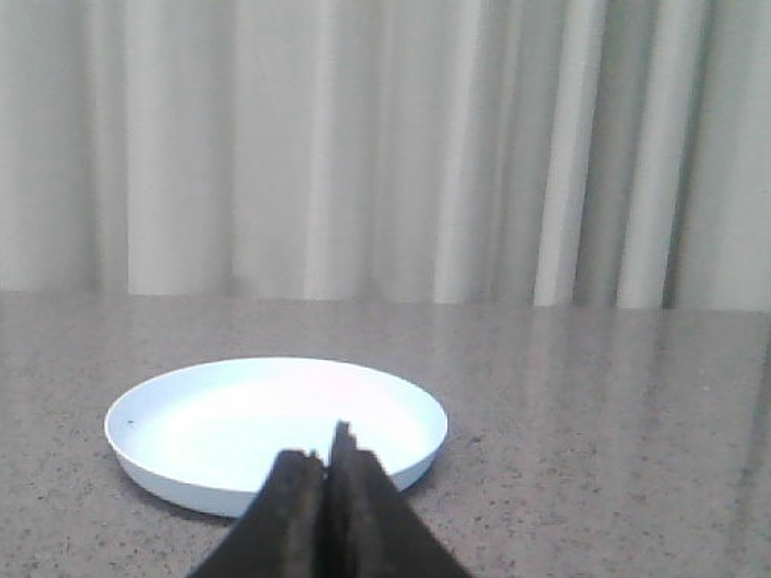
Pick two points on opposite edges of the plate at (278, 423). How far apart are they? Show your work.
True size: about 18.1 cm
Opposite edges: (116, 457), (438, 403)
Apparent size = sqrt((438 - 116)^2 + (457 - 403)^2) = 326 px
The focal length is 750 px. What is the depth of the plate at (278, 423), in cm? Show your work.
Distance from the camera = focal length * true size / apparent size = 750 * 18.1 / 326 = 41.6 cm
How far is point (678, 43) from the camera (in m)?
0.701
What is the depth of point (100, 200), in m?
0.754
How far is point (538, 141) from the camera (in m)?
0.731
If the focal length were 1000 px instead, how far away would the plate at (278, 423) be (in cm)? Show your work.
Distance from the camera = focal length * true size / apparent size = 1000 * 18.1 / 326 = 55.5 cm
